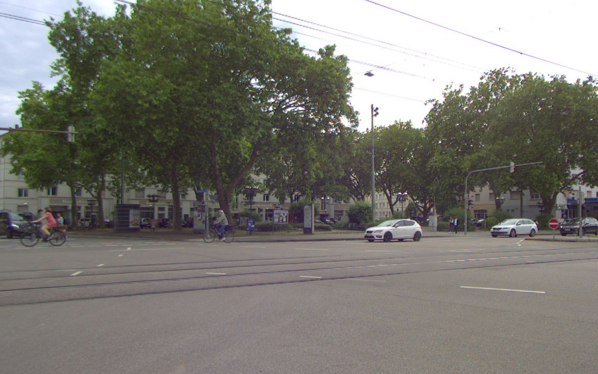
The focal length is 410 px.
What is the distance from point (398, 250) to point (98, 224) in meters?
45.2

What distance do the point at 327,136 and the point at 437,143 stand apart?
38232 millimetres

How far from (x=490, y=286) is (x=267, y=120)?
72.9ft

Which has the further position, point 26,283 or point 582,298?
point 26,283

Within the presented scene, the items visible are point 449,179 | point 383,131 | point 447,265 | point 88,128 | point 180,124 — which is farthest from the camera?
point 383,131

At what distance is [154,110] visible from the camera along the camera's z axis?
29872 mm

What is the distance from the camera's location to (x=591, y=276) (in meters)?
8.79

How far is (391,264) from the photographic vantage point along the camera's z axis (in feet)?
35.1

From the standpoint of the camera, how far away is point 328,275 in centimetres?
879

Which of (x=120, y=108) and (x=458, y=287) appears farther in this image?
(x=120, y=108)

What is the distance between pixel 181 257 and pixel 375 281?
696 centimetres

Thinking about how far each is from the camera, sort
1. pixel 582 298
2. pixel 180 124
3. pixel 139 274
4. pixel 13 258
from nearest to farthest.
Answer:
1. pixel 582 298
2. pixel 139 274
3. pixel 13 258
4. pixel 180 124

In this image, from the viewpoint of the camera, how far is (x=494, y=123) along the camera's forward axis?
6338 centimetres

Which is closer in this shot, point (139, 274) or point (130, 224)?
point (139, 274)

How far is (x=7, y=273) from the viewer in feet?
30.7

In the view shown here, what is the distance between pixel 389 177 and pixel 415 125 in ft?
40.4

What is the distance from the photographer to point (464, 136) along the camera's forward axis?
64.4 meters

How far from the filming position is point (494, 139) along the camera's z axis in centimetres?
5119

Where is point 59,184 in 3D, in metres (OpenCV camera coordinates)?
(-40.36, -0.34, 71.43)

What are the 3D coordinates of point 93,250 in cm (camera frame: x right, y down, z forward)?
(-761, 226, 1554)

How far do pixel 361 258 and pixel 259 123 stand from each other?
60.3ft

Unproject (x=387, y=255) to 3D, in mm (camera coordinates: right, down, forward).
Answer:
(2911, 2138, 13241)

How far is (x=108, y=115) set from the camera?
93.2ft
